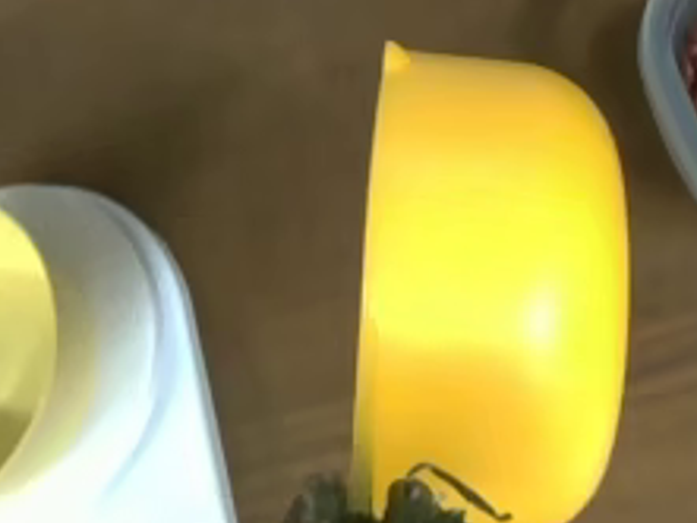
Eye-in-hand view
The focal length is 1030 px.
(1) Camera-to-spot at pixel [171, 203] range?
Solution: ~0.452 metres
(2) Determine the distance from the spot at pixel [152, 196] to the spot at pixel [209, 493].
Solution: ~0.137 metres
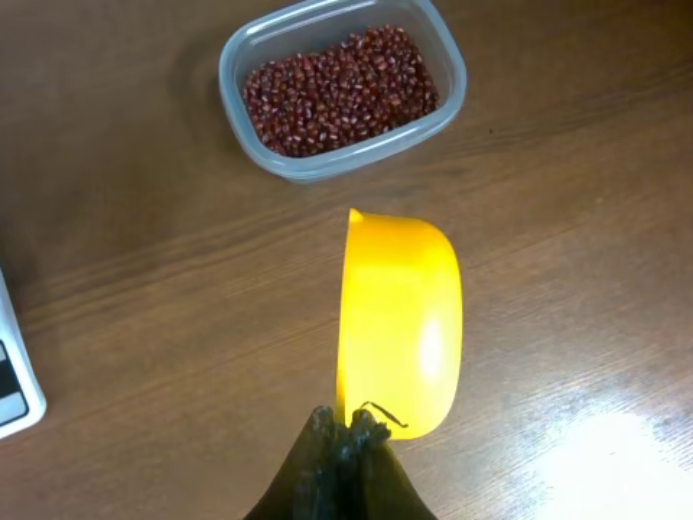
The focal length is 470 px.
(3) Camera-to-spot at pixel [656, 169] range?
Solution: ~0.395 metres
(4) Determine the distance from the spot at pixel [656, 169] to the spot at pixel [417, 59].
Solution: ~0.226 metres
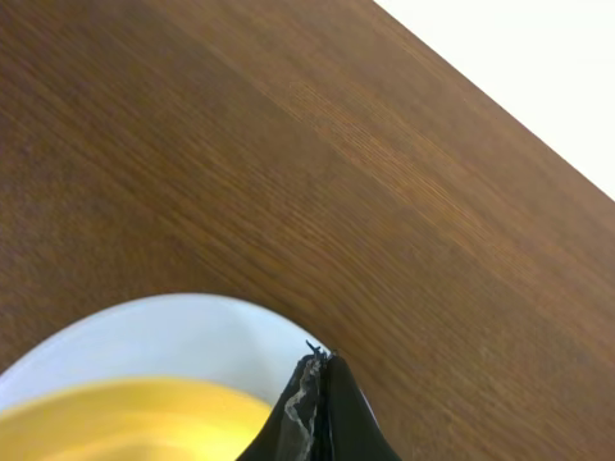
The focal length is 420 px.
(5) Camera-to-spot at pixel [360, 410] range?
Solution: ~0.067 metres
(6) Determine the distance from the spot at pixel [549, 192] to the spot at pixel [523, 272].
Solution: ~0.083 metres
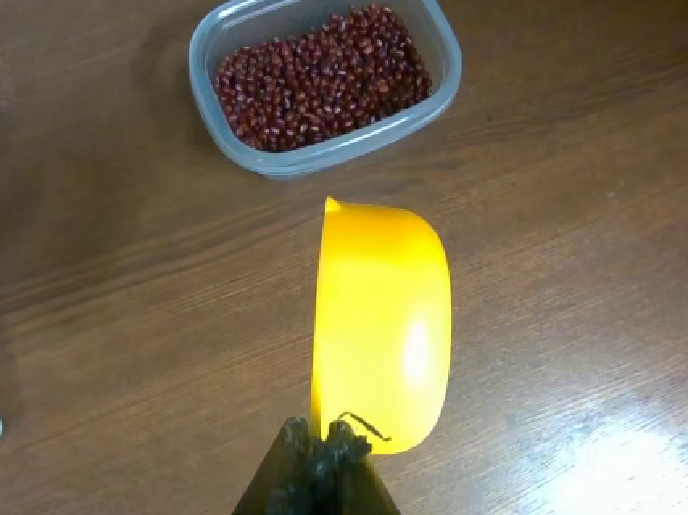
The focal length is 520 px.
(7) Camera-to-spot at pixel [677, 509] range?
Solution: ~0.348 metres
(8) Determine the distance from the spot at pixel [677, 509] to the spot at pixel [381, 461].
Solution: ~0.197 metres
